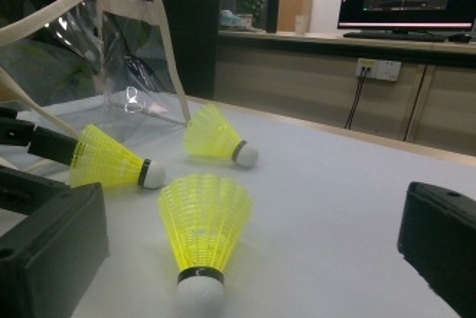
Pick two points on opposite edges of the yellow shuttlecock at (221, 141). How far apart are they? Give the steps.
Actual span ≈ 4.6 cm
Edge pixels: (205, 157), (234, 129)
Span in pixels = √((234 − 205)² + (157 − 129)²) = 40 px
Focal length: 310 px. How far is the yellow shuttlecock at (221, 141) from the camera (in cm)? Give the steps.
Depth = focal length × actual span / span in pixels = 310 × 4.6 / 40 = 35.6 cm
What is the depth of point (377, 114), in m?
1.521
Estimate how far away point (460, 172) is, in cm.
35.1
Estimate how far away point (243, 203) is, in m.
0.207
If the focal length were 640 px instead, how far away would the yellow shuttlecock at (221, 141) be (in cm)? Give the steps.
Depth = focal length × actual span / span in pixels = 640 × 4.6 / 40 = 73.6 cm
